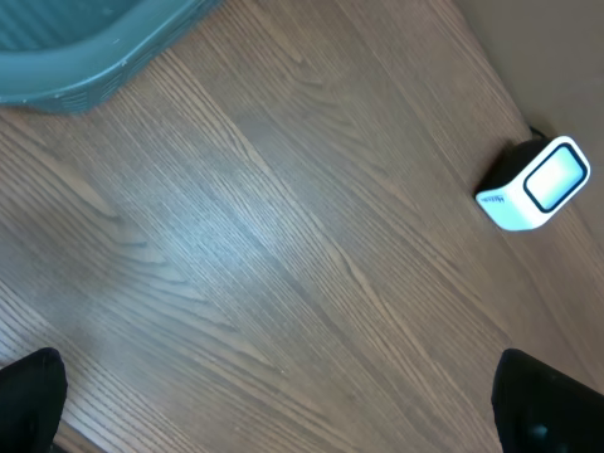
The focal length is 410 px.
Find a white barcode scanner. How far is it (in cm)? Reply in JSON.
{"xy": [537, 175], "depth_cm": 55.0}
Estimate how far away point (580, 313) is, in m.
0.707
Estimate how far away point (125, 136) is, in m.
0.422
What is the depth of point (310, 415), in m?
0.513
